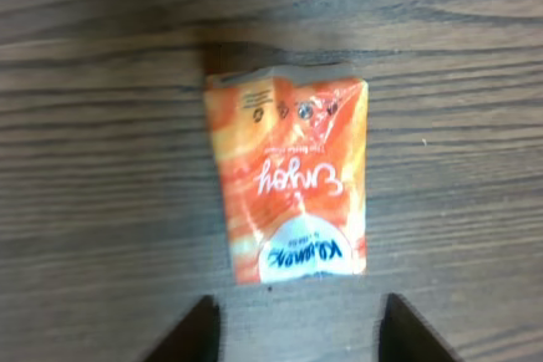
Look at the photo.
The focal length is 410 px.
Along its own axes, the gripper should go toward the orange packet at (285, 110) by 2 millimetres to the left and 36 millimetres up.
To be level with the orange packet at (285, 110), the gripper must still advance 48 millimetres.
